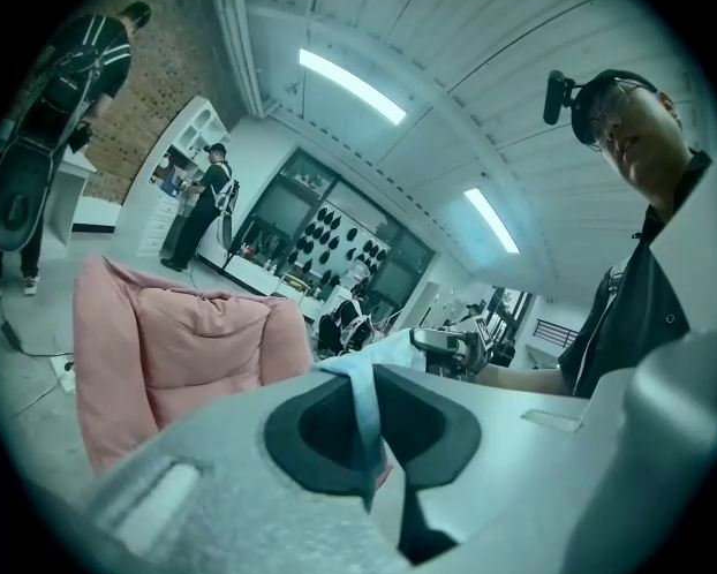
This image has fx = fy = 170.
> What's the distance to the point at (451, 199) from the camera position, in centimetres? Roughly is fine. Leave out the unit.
233
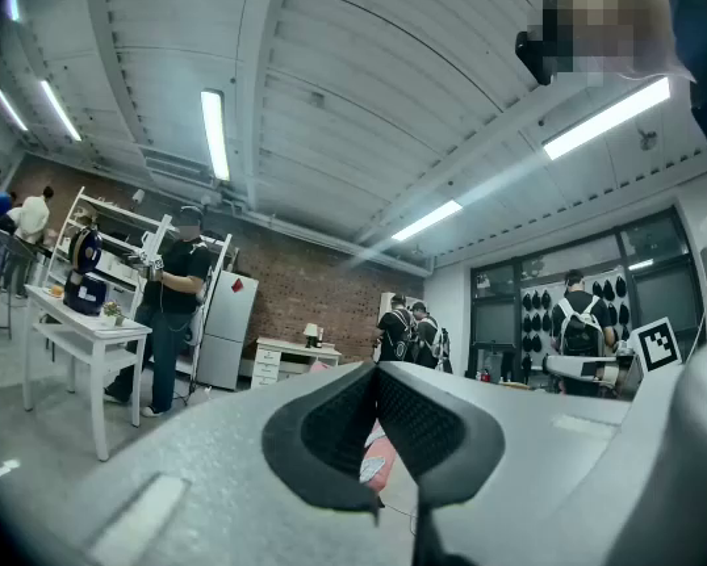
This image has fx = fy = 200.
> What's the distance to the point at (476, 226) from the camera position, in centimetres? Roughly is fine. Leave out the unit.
274
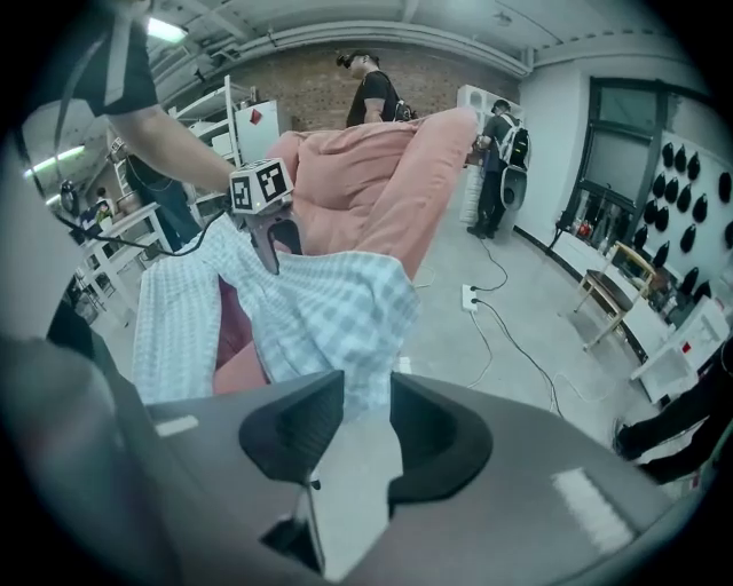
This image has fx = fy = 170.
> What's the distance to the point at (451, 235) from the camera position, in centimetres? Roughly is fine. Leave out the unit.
187
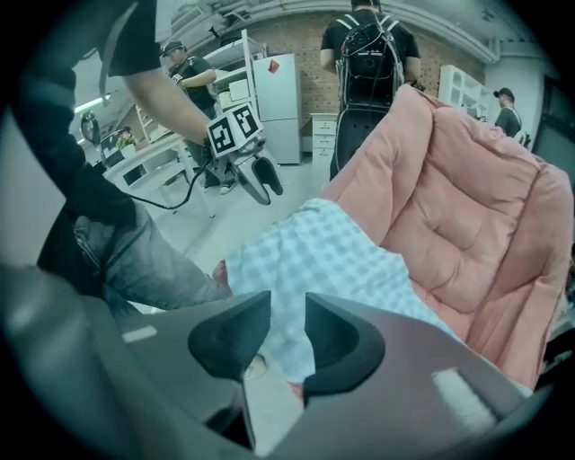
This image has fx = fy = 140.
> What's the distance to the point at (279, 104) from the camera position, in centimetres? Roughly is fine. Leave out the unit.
139
